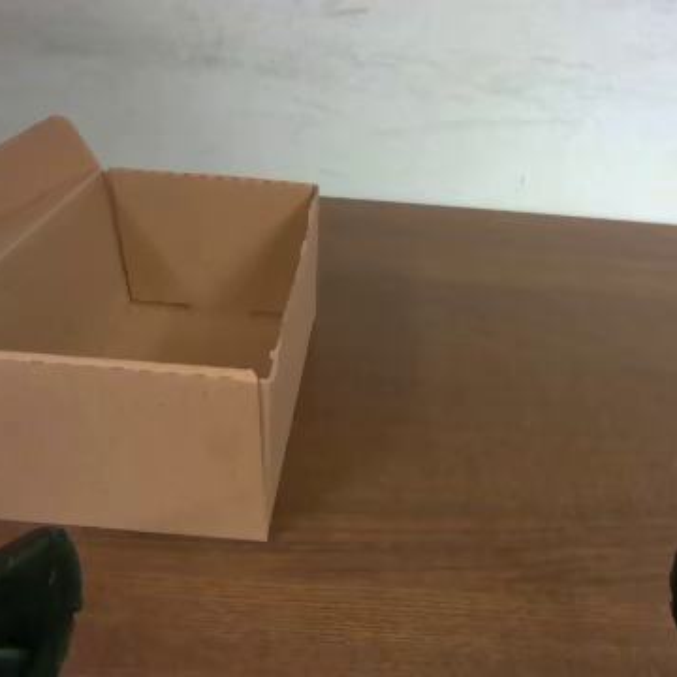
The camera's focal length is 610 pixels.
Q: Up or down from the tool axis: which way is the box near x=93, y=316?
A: down
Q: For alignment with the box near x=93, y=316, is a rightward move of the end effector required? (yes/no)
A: no
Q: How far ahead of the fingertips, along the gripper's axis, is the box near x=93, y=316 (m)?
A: 0.277
